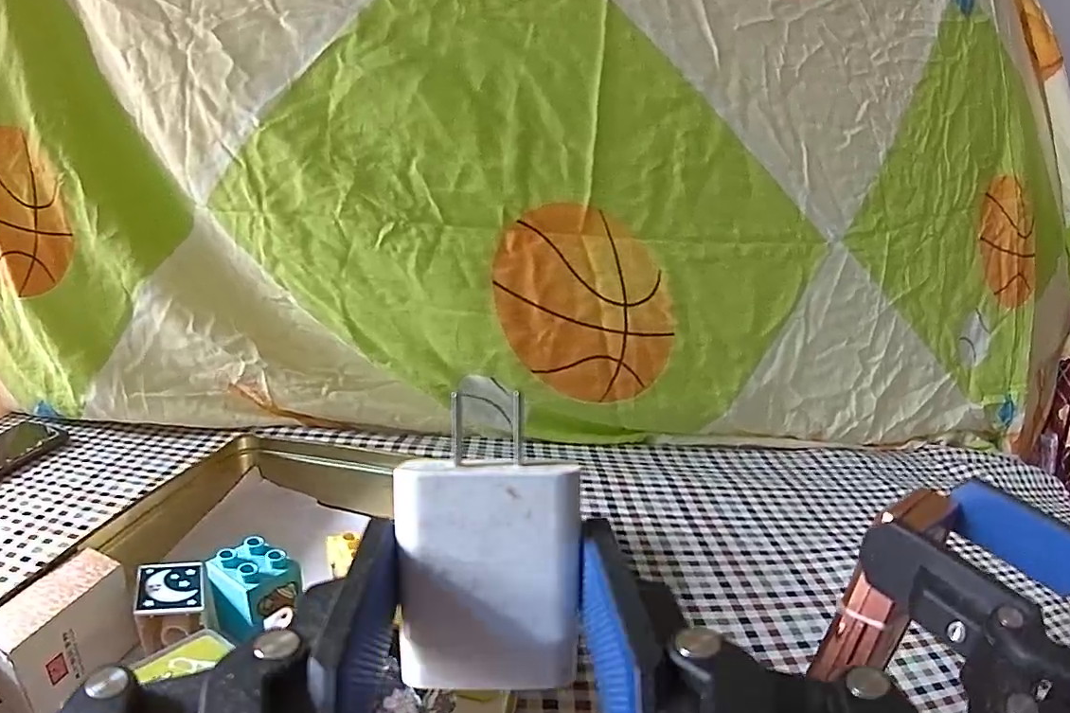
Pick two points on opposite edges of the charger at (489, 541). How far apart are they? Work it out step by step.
Real size ≈ 3.6 cm
Opposite edges: (397, 541), (579, 541)
Size in the image = 579 - 397 = 182 px
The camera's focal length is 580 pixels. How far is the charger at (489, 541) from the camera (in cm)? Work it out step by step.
Distance = focal length * real size / size in the image = 580 * 3.6 / 182 = 11.5 cm
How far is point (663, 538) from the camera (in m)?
0.363
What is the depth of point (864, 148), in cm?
43.1
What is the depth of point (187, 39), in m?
0.358
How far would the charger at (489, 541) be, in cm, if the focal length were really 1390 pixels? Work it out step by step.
Distance = focal length * real size / size in the image = 1390 * 3.6 / 182 = 27.5 cm
